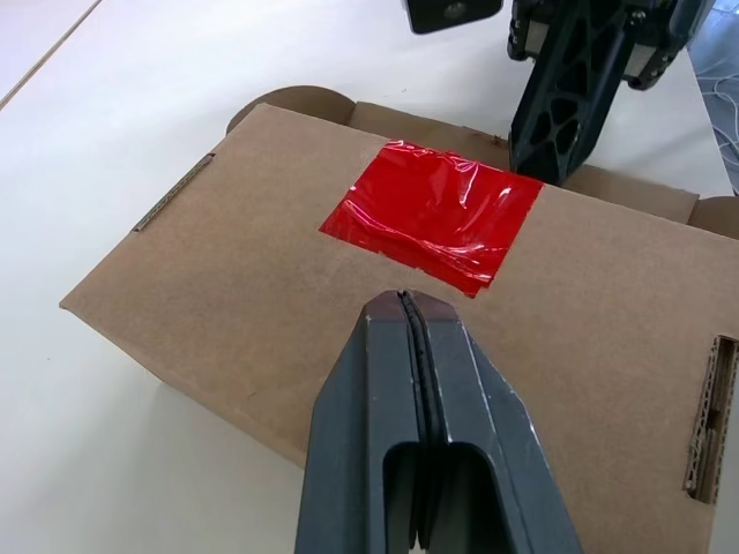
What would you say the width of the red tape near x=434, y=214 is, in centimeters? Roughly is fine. Around 5 cm across.
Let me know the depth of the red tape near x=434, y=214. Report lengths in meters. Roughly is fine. 0.12 m, roughly.
